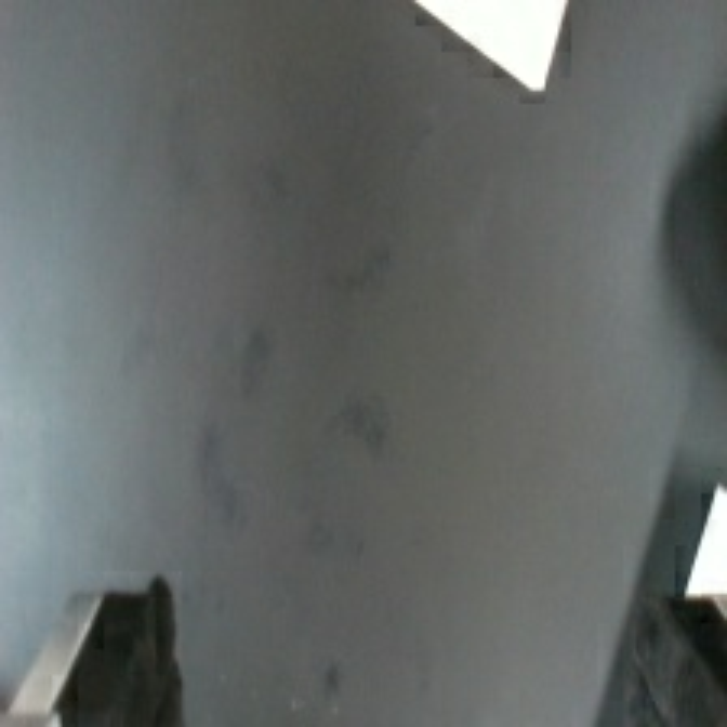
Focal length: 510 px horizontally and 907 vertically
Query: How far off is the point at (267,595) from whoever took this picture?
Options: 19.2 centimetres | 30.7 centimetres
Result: 19.2 centimetres
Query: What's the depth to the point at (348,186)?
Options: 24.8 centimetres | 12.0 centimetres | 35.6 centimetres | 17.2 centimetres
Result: 17.2 centimetres
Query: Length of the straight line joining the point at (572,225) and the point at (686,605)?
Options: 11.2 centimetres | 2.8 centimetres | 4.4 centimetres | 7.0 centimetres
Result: 11.2 centimetres
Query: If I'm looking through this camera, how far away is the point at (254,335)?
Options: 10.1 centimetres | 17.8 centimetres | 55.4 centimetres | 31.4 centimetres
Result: 17.8 centimetres
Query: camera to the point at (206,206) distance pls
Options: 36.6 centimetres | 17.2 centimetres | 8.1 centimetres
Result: 17.2 centimetres
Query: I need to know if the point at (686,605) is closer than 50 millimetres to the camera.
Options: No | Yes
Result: No
